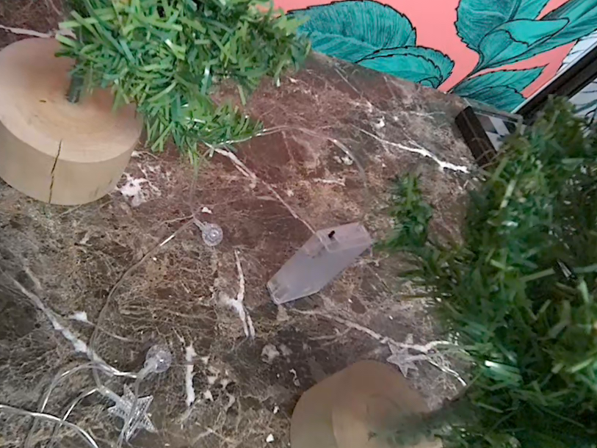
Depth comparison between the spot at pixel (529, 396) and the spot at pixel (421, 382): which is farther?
the spot at pixel (421, 382)
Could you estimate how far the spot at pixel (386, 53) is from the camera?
754 mm
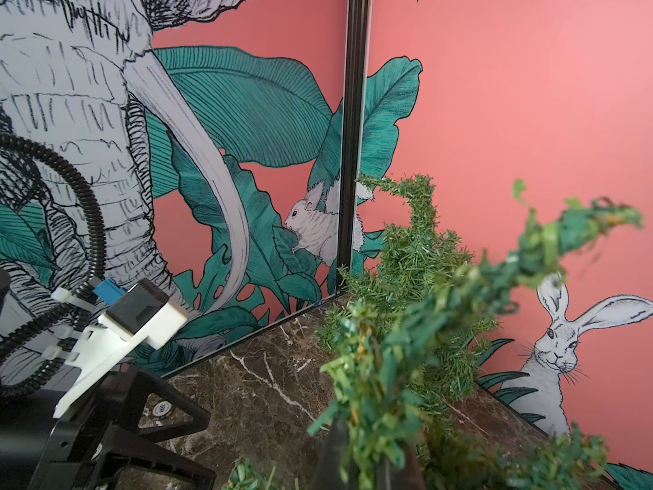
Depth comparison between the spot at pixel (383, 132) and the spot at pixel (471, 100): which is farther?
the spot at pixel (383, 132)
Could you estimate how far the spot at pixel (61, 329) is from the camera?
236 mm
